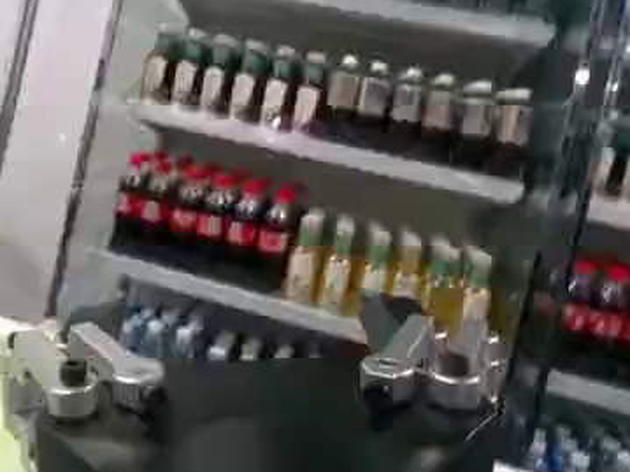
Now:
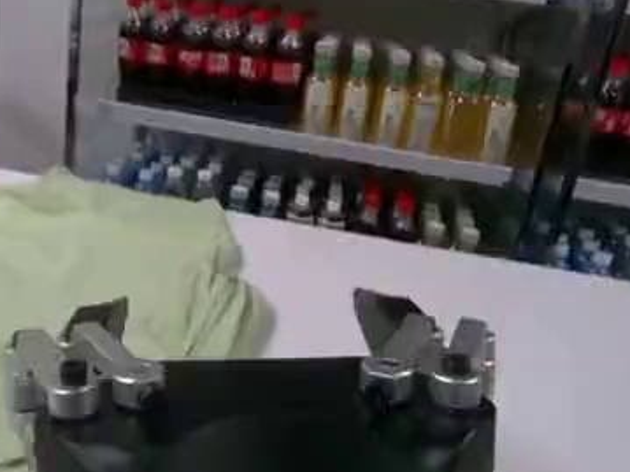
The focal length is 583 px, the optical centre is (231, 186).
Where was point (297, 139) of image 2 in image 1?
[279, 306]
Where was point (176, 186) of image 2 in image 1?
[154, 342]
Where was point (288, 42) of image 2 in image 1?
[276, 213]
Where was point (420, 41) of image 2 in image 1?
[399, 224]
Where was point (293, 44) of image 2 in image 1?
[281, 215]
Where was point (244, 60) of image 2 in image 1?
[234, 225]
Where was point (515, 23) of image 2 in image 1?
[487, 217]
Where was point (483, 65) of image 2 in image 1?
[458, 253]
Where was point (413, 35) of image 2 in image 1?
[393, 219]
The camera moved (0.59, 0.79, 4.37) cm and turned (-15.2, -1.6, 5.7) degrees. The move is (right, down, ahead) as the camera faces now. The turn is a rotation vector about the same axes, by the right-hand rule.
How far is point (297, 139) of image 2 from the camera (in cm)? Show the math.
In image 1: (279, 306)
Lens distortion: small
With the camera's turn undone = (279, 306) rotated by (15.2, 1.6, -5.7) degrees = (298, 144)
Disparity in y = 144 - 139 = 5 px, too small to triangulate
Estimated depth ≈ 122.2 cm
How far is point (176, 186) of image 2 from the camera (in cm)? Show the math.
In image 1: (154, 342)
Lens distortion: small
With the camera's turn undone = (154, 342) rotated by (15.2, 1.6, -5.7) degrees = (181, 190)
Disparity in x = 181 - 176 = 5 px, too small to triangulate
Estimated depth ≈ 132.5 cm
